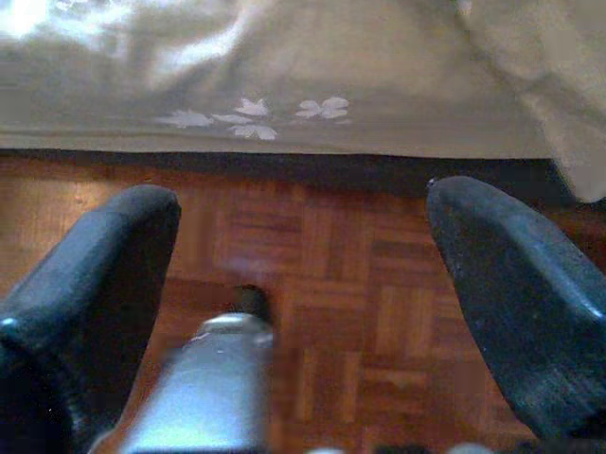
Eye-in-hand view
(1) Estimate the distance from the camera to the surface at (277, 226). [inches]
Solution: Approx. 26.2 inches.
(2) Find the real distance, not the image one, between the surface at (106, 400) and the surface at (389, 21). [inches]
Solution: Approx. 9.2 inches.
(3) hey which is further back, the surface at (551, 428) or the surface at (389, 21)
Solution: The surface at (389, 21).
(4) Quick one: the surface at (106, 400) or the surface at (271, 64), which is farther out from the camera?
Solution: The surface at (271, 64).
